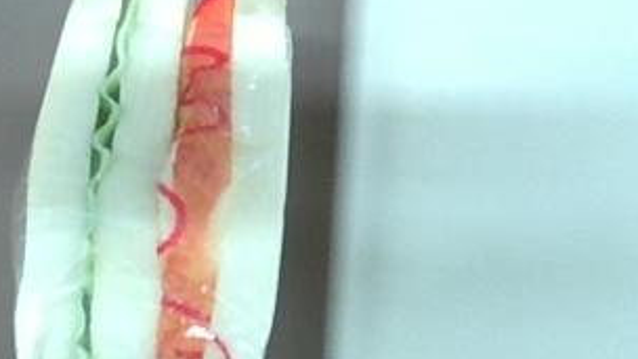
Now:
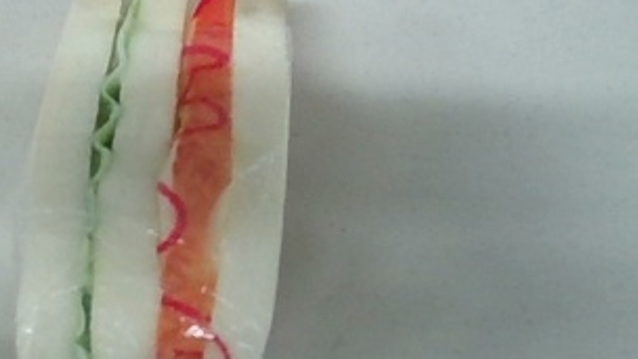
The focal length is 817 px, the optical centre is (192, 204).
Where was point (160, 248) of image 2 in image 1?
moved
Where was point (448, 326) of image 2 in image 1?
out of view
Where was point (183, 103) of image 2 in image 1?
moved
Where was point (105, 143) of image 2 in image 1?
moved
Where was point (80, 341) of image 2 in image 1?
moved
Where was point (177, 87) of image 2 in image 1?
moved
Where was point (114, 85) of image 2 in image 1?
moved
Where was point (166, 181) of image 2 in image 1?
moved
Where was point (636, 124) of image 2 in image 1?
out of view
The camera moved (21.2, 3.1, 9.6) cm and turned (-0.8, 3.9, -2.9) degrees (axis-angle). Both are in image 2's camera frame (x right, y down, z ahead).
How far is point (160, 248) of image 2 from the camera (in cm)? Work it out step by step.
Same point in image 1: it moved, so can't triangulate
Estimated depth ≈ 13.2 cm
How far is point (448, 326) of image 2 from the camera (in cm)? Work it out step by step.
Same point in image 1: out of view, so can't triangulate
Estimated depth ≈ 24.1 cm
